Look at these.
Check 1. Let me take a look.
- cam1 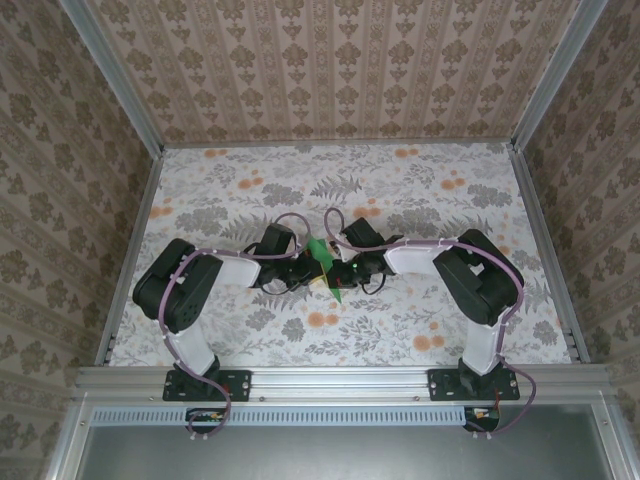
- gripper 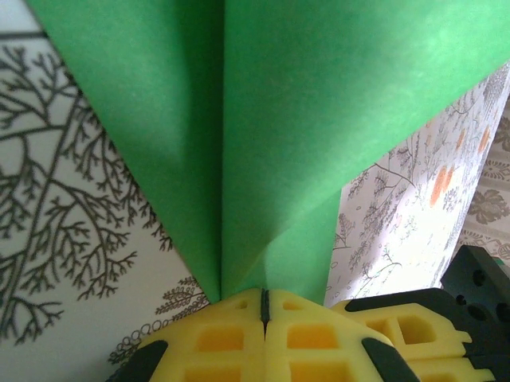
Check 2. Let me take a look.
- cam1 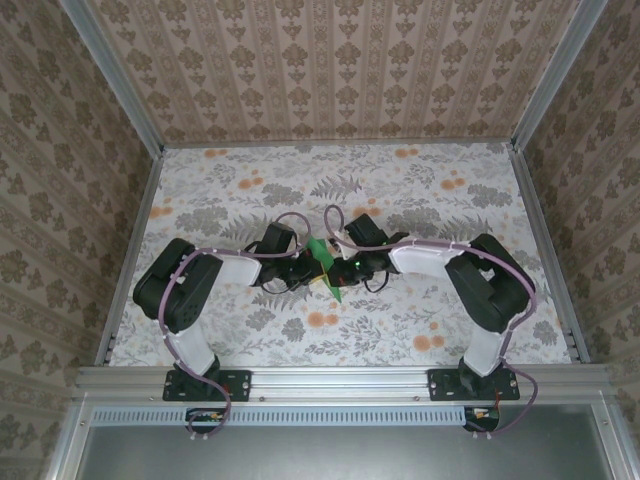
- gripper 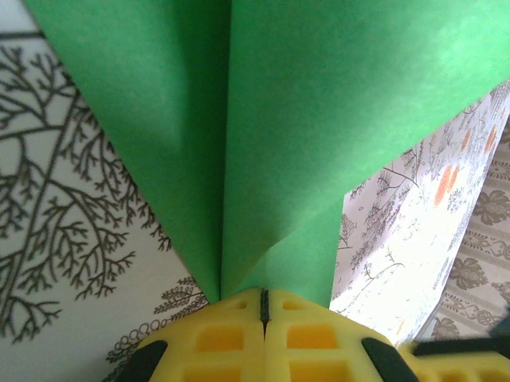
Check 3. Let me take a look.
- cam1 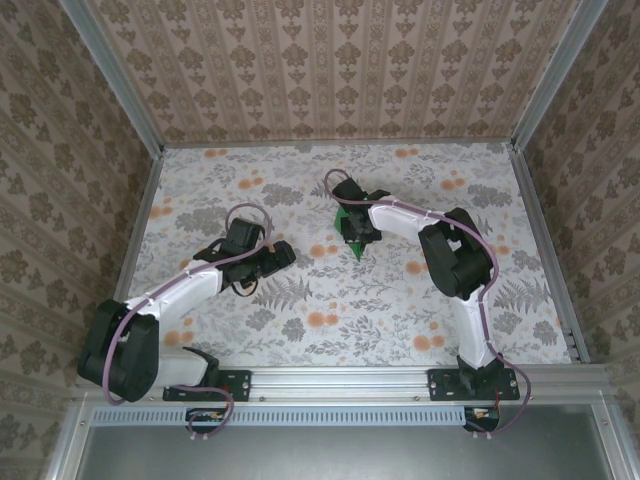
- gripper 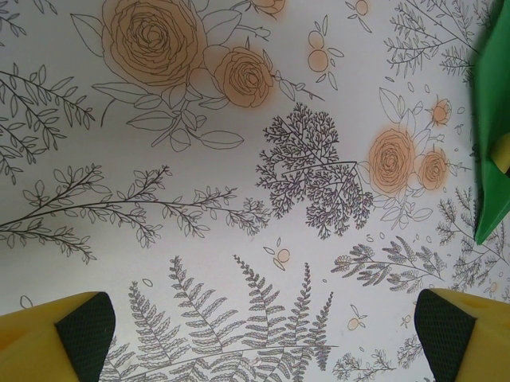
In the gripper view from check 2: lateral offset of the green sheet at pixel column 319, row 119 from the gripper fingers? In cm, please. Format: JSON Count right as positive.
{"right_cm": 0.9}
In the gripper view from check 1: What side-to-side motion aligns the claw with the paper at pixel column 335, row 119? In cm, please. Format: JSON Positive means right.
{"right_cm": 1.2}
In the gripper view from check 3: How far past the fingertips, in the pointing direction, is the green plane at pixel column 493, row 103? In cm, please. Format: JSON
{"estimate_cm": 14.7}
